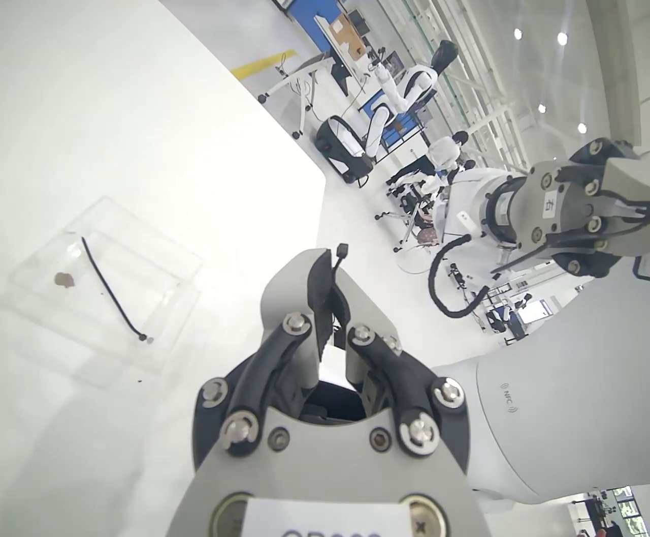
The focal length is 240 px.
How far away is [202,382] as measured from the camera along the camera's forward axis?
0.216 metres

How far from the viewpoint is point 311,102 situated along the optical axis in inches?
116.24

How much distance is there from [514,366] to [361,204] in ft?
9.379

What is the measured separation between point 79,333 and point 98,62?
347mm

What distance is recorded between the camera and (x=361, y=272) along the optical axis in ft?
7.569

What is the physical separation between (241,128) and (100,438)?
50.4 cm

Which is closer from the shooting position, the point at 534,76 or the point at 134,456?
the point at 134,456

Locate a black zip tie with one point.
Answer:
(342, 249)

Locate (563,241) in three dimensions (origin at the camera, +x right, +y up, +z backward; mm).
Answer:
(149, 18, -148)

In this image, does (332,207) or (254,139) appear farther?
(332,207)

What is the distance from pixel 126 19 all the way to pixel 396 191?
161.84 inches

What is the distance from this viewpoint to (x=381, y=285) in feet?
8.189

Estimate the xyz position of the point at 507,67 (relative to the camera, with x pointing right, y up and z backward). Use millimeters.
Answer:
(3335, 3821, -4246)

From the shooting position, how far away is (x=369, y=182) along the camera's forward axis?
3.659 metres

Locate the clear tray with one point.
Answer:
(168, 284)

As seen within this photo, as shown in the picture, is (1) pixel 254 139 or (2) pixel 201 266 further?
(1) pixel 254 139

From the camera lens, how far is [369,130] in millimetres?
2630

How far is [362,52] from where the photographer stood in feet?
6.739

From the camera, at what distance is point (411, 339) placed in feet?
8.059
